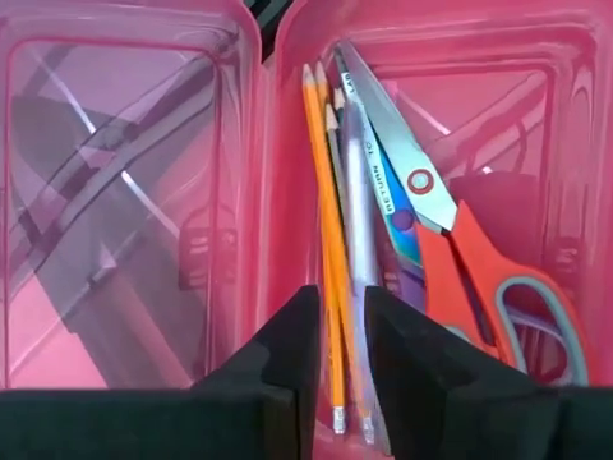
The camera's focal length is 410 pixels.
From the viewpoint of this photo, point column 109, row 291 is 227 mm away.
In this photo, of point column 42, row 127 and point column 424, row 265, the one closer to the camera is point column 424, row 265.
In this image, the depth of point column 161, row 226 is roughly 220 mm.
Going straight from point column 425, row 70 to point column 161, row 226 covers 153 mm.
In this image, the depth of point column 425, row 70 is roughly 190 mm.
